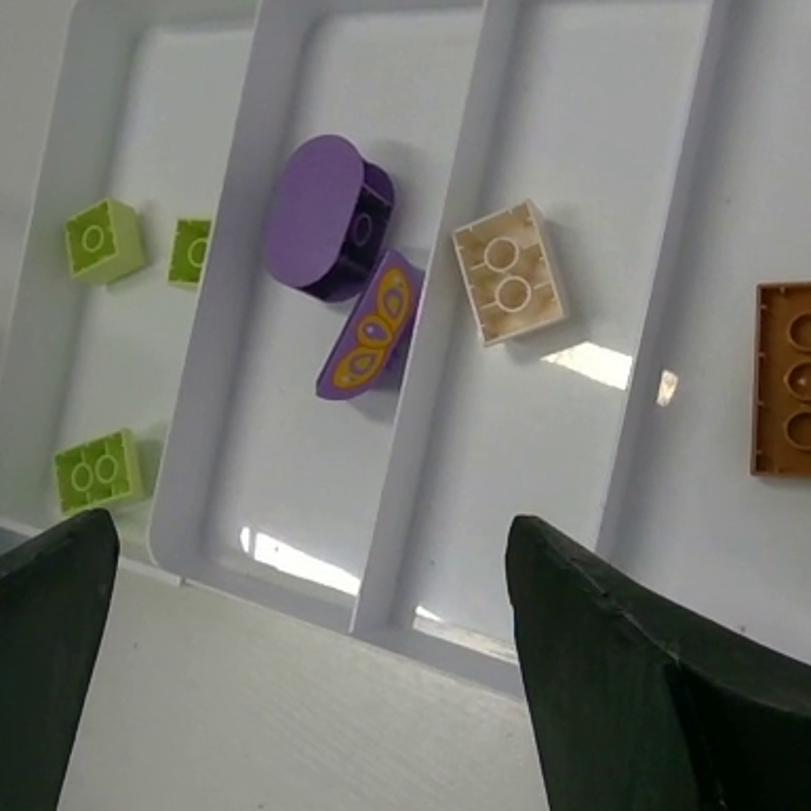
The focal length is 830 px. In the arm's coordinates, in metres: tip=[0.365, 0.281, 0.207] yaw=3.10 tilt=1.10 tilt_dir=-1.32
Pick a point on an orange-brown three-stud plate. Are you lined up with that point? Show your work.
Orange-brown three-stud plate: pixel (809, 376)
Spot straight below the gripper: (568, 544)
Error right in the image ≈ 0.083 m
Error up in the image ≈ 0.053 m
Image right, in the arm's axes = (cos(yaw), sin(yaw)) = (cos(3.10), sin(3.10)) = (-0.999, 0.042)
Image up, in the arm's axes = (-sin(yaw), cos(yaw)) = (-0.042, -0.999)
Move = error right × image right + error up × image up = 0.083 × (-0.999, 0.042) + 0.053 × (-0.042, -0.999) = (-0.085, -0.049) m
New position = tip + move = (0.365, 0.281) + (-0.085, -0.049) = (0.280, 0.232) m
Distance to move = √((-0.085)² + (-0.049)²) = 0.098 m
Lined up (within 0.02 m)? 0.098 ≥ 0.02, so no
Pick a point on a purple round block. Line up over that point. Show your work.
Purple round block: pixel (331, 245)
Spot straight below the gripper: (568, 544)
Error right in the image ≈ -0.079 m
Error up in the image ≈ 0.117 m
Image right, in the arm's axes = (cos(yaw), sin(yaw)) = (cos(3.10), sin(3.10)) = (-0.999, 0.042)
Image up, in the arm's axes = (-sin(yaw), cos(yaw)) = (-0.042, -0.999)
Move = error right × image right + error up × image up = -0.079 × (-0.999, 0.042) + 0.117 × (-0.042, -0.999) = (0.074, -0.120) m
New position = tip + move = (0.365, 0.281) + (0.074, -0.120) = (0.439, 0.161) m
Distance to move = √(0.074² + (-0.120)²) = 0.141 m
Lined up before the move (within 0.02 m)? 0.141 ≥ 0.02, so no
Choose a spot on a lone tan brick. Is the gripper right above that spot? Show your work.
Lone tan brick: pixel (508, 272)
Spot straight below the gripper: (568, 544)
Error right in the image ≈ -0.011 m
Error up in the image ≈ 0.099 m
Image right, in the arm's axes = (cos(yaw), sin(yaw)) = (cos(3.10), sin(3.10)) = (-0.999, 0.042)
Image up, in the arm's axes = (-sin(yaw), cos(yaw)) = (-0.042, -0.999)
Move = error right × image right + error up × image up = -0.011 × (-0.999, 0.042) + 0.099 × (-0.042, -0.999) = (0.007, -0.099) m
New position = tip + move = (0.365, 0.281) + (0.007, -0.099) = (0.372, 0.182) m
Distance to move = √(0.007² + (-0.099)²) = 0.099 m
Lined up (within 0.02 m)? 0.099 ≥ 0.02, so no
